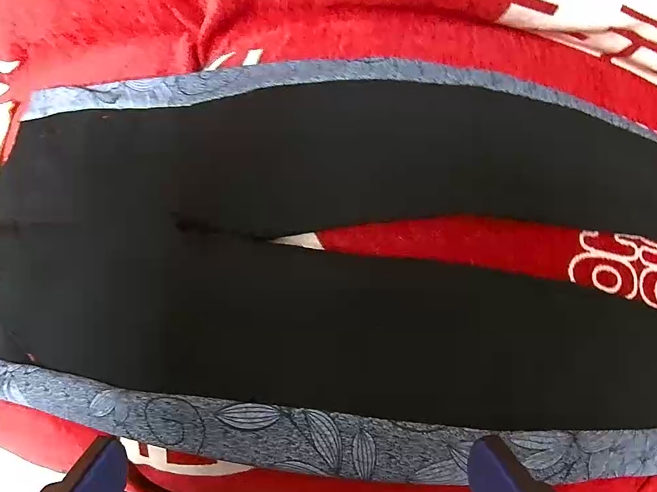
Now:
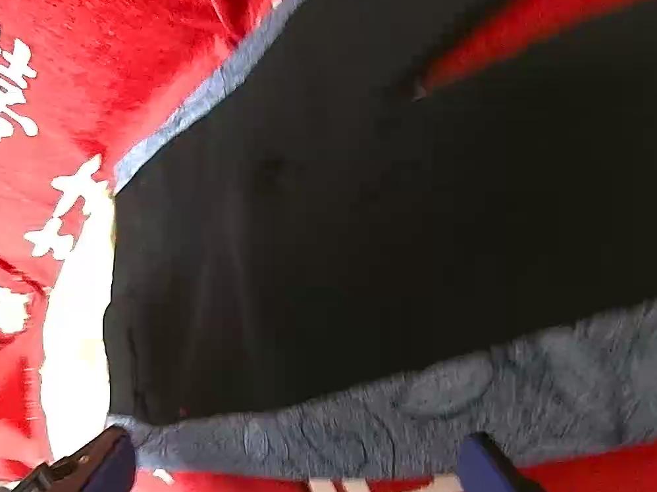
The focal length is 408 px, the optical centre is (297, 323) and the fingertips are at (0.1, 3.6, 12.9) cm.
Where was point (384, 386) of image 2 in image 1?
[212, 402]
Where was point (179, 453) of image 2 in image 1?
[23, 391]
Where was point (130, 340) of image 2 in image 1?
out of view
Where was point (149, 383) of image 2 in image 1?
[3, 317]
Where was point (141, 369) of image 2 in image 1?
out of view
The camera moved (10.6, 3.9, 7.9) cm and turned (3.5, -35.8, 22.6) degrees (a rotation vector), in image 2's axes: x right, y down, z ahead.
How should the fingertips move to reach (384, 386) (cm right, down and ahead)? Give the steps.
Match in image 1: (212, 402)
Lens distortion: small
Corrected for the turn = (212, 402) rotated by (-3.5, 35.8, -22.6) degrees = (522, 412)
Parallax in x = 522 - 384 = 138 px
Pixels from centre = 522 - 297 = 225 px
Depth = (focal length · move right - pixels from centre · move ahead) / parallax = (408 · 10.6 - 225 · 7.9) / 138 = (4324.8 - 1777.5) / 138 = 2547.3 / 138 = 18.5 cm
Right of the camera = (x - centre x) · depth / focal length = (384 - 297) · 18.5 / 408 = 3.9 cm
Down from the camera = (y - centre y) · depth / focal length = (386 - 323) · 18.5 / 408 = 2.9 cm
From the fingertips = (right, down, depth) - fingertips = (3.9, 2.9, 18.5) - (0.1, 3.6, 12.9) = (3.8, -0.7, 5.6) cm
If I closed now, would that point be between the fingertips? no
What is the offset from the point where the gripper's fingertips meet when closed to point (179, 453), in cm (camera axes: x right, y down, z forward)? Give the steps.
Match in image 1: (23, 391)
Lens distortion: too large to triangulate
Estimated depth ≈ 28.5 cm
Right of the camera ≈ -8.8 cm
Down from the camera ≈ 9.7 cm
From the fingertips = (right, down, depth) - fingertips = (-8.8, 9.7, 28.5) - (0.1, 3.6, 12.9) = (-8.9, 6.1, 15.6) cm
If I closed now, would that point be between the fingertips? no
